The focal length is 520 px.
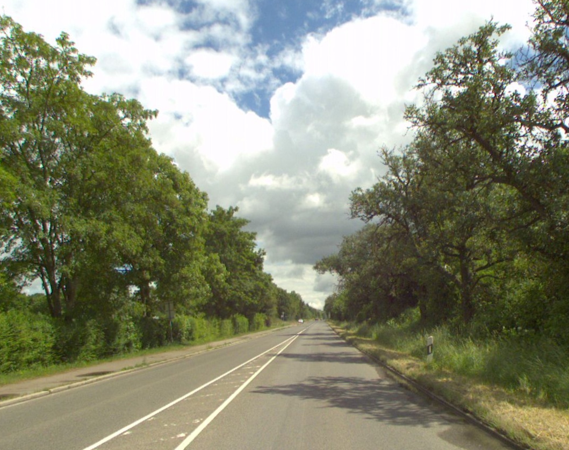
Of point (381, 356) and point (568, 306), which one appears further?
point (381, 356)

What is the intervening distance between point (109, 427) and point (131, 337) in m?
21.6

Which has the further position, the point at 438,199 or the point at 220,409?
the point at 438,199

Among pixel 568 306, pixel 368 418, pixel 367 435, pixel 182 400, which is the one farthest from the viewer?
pixel 568 306

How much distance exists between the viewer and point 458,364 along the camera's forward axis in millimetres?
14822

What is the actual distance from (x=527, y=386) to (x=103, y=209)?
59.9 ft

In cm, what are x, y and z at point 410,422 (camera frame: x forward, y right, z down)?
(736, 189, 290)

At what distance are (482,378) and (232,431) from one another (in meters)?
7.34

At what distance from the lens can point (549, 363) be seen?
9.72 metres

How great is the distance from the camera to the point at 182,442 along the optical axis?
6.35m

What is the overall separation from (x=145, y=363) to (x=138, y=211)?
6.77 metres

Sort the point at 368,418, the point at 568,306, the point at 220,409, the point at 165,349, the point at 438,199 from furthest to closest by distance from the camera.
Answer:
the point at 165,349
the point at 438,199
the point at 568,306
the point at 220,409
the point at 368,418

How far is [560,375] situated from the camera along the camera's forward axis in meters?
9.30

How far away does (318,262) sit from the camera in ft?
183

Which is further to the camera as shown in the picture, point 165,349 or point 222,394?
point 165,349

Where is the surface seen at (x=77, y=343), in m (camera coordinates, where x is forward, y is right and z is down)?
(22.32, -8.91, 5.11)

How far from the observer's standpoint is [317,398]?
986cm

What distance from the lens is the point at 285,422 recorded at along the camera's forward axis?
7.50 m

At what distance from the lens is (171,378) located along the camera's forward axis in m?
14.6

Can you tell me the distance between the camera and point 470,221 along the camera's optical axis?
17665mm

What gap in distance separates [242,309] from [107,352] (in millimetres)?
49167

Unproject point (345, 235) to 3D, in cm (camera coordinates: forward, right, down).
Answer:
(5585, 654, 125)

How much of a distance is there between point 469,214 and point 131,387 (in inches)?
487
